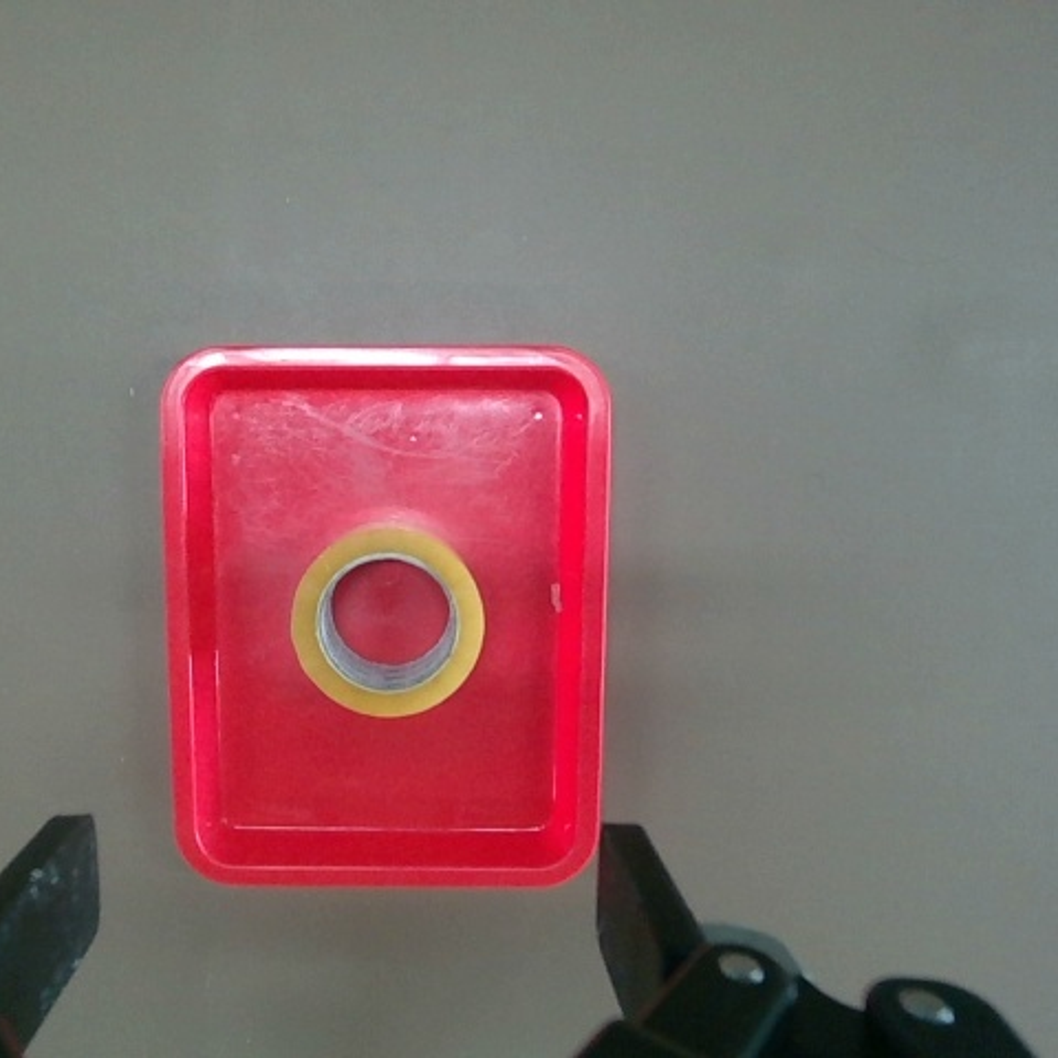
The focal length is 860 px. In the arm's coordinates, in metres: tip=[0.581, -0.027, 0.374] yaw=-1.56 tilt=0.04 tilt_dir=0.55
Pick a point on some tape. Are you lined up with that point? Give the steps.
Tape: pixel (386, 620)
Spot straight below the gripper: (400, 577)
Gap right in the picture ≈ -0.009 m
Gap up in the picture ≈ -0.028 m
Picture right, in the arm's axes = (cos(yaw), sin(yaw)) = (cos(-1.56), sin(-1.56)) = (0.011, -1.000)
Picture up, in the arm's axes = (-sin(yaw), cos(yaw)) = (1.000, 0.011)
Move = gap right * picture right + gap up * picture up = -0.009 * (0.011, -1.000) + (-0.028) * (1.000, 0.011) = (-0.028, 0.009) m
New position = tip + move = (0.581, -0.027) + (-0.028, 0.009) = (0.553, -0.018) m
Length of the move = sqrt((-0.028)^2 + 0.009^2) = 0.029 m
Lined up (within 0.02 m)? 0.029 >= 0.02, so no
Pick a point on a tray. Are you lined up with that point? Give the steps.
Tray: pixel (212, 748)
Spot straight below the gripper: (400, 577)
Gap right in the picture ≈ -0.122 m
Gap up in the picture ≈ -0.109 m
Picture right, in the arm's axes = (cos(yaw), sin(yaw)) = (cos(-1.56), sin(-1.56)) = (0.011, -1.000)
Picture up, in the arm's axes = (-sin(yaw), cos(yaw)) = (1.000, 0.011)
Move = gap right * picture right + gap up * picture up = -0.122 * (0.011, -1.000) + (-0.109) * (1.000, 0.011) = (-0.110, 0.121) m
New position = tip + move = (0.581, -0.027) + (-0.110, 0.121) = (0.471, 0.094) m
Length of the move = sqrt((-0.110)^2 + 0.121^2) = 0.164 m
Lined up (within 0.02 m)? 0.164 >= 0.02, so no
